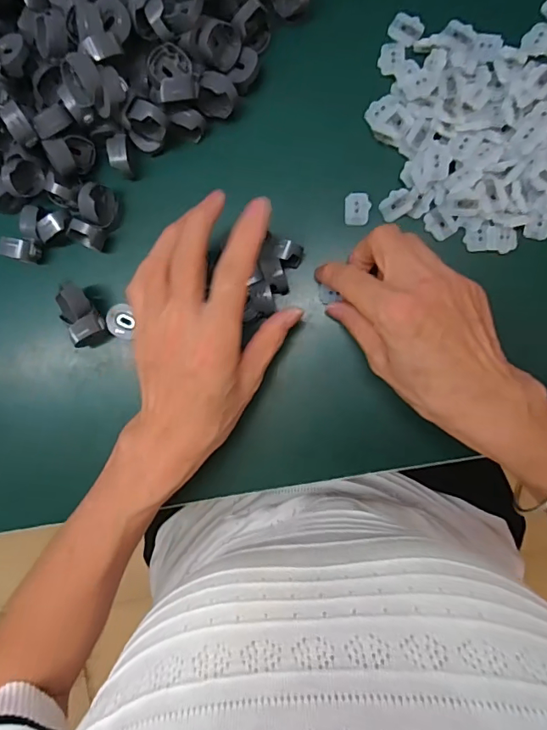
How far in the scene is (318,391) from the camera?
1.212ft

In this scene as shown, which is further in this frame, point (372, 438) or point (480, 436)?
point (372, 438)

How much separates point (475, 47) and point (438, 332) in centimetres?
20.5

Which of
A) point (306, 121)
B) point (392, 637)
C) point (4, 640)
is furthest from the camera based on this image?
point (306, 121)

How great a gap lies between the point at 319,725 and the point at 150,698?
7.6 centimetres

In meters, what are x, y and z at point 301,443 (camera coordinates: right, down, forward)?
(0.020, 0.059, 0.369)

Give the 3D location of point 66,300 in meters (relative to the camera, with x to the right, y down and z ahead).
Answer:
(-0.148, -0.046, 0.335)

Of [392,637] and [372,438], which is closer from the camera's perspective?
[392,637]

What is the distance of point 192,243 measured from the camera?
0.278 meters

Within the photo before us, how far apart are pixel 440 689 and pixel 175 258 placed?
0.792ft

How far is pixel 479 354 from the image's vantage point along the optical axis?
287 mm

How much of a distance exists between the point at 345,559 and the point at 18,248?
308 millimetres

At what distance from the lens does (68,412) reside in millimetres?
369

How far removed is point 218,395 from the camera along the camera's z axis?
28.6cm

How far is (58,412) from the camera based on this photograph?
0.369 metres

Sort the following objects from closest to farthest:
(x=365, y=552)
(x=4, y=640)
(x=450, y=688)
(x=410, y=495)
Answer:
(x=450, y=688) → (x=365, y=552) → (x=4, y=640) → (x=410, y=495)

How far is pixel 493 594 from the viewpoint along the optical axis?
0.242 metres

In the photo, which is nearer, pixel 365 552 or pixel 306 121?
pixel 365 552

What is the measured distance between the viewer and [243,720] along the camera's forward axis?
201 mm

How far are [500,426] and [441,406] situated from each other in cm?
3.3

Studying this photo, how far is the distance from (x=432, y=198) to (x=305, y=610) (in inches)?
10.62

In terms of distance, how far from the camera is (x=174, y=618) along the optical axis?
24.8 centimetres

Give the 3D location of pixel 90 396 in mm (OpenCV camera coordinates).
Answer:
(-144, 25, 369)
